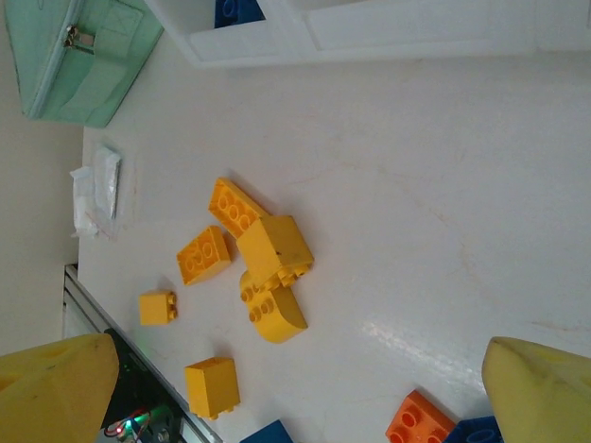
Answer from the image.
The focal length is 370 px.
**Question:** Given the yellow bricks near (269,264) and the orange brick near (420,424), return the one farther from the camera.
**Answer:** The more distant is the yellow bricks.

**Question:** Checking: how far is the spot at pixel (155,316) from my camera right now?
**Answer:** It's 38.3 cm away.

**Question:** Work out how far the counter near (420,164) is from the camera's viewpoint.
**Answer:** I'd estimate 20.2 cm.

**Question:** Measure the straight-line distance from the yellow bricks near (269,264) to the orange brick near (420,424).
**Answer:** I'd say 12.4 cm.

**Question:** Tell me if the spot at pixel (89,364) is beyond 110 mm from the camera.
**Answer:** Nope.

